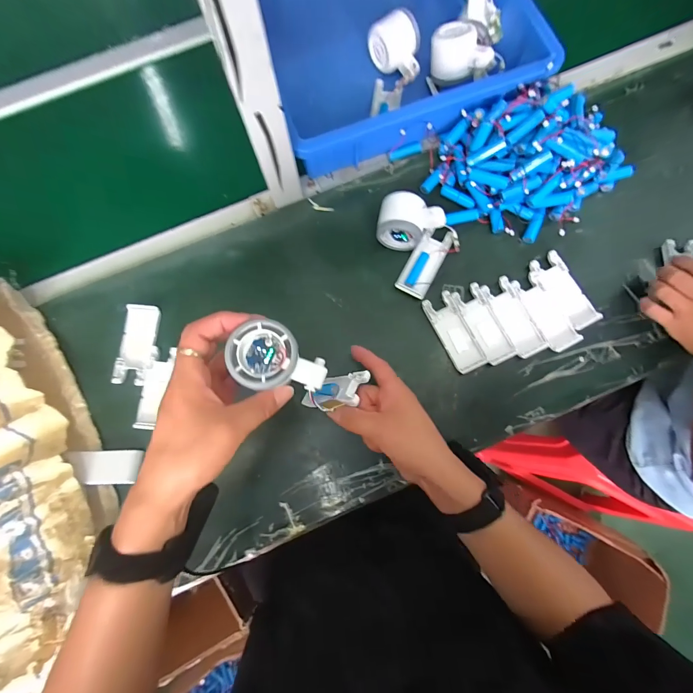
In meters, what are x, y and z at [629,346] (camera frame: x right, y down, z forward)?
(0.366, 0.000, 0.437)

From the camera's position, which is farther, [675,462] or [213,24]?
[675,462]

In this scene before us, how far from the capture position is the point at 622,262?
0.483 m

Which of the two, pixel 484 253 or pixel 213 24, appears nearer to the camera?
pixel 213 24

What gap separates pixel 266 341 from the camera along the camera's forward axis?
0.911 feet

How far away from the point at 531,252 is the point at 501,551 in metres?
0.373

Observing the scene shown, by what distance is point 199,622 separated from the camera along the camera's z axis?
3.482 ft

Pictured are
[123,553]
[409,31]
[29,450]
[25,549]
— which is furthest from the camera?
[409,31]

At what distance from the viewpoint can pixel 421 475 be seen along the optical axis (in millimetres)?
328

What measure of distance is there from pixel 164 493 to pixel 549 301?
47.7 centimetres

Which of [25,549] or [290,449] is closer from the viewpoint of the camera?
[25,549]

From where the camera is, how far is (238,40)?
26.6 centimetres

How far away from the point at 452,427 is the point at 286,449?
0.266 meters

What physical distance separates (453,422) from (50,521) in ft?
1.565

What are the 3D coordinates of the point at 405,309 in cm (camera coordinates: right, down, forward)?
(7.9, -4.9, 44.9)

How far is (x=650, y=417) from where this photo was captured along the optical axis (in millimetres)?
534

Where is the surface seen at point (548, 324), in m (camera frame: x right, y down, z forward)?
(0.263, -0.028, 0.440)

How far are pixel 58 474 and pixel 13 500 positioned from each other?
52 mm

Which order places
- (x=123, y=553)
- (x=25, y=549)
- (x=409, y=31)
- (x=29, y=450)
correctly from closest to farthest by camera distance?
(x=123, y=553), (x=25, y=549), (x=29, y=450), (x=409, y=31)

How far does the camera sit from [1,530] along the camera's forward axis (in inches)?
15.19

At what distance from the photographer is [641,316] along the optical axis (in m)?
0.430

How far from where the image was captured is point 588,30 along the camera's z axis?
1.183 m

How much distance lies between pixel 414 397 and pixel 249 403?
17.0 centimetres
